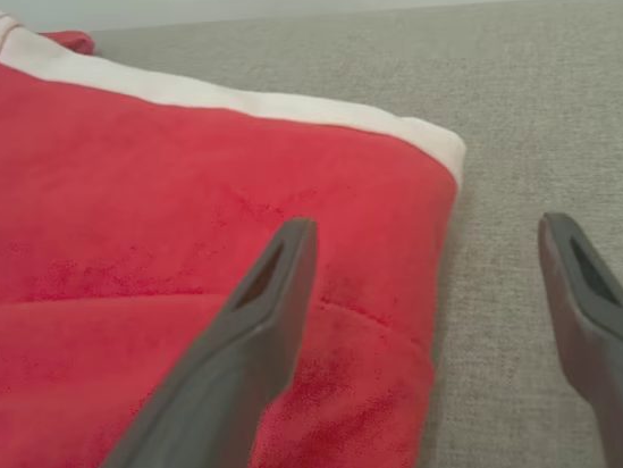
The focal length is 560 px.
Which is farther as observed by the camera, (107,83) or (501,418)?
(107,83)

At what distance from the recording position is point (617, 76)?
0.214 meters

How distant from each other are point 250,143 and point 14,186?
0.195 ft

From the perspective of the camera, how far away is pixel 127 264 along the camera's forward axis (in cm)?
14.6

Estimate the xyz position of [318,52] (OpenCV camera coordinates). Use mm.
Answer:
(4, -97, 299)

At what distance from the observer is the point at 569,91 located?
0.215m

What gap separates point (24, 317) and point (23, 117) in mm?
65

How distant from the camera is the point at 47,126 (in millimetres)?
172

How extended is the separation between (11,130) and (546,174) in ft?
0.533

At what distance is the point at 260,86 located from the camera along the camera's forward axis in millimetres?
279

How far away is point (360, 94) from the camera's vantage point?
25.3 centimetres

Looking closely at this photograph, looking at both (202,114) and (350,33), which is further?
(350,33)

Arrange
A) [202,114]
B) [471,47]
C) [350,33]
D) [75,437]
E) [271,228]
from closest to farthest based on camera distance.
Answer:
[75,437] → [271,228] → [202,114] → [471,47] → [350,33]

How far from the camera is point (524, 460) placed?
0.404 ft

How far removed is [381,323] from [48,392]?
0.227 ft

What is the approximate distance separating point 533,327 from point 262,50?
0.774ft

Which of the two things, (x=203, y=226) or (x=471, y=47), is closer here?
(x=203, y=226)

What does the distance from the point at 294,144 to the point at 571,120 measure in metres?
0.116

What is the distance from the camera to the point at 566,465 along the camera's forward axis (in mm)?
119

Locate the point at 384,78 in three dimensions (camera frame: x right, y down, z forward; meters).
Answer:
(0.034, -0.074, 0.259)

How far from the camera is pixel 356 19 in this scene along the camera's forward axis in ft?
1.076

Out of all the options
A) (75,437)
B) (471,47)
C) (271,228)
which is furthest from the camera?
(471,47)

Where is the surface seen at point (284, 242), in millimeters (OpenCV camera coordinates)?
(-4, 1, 105)
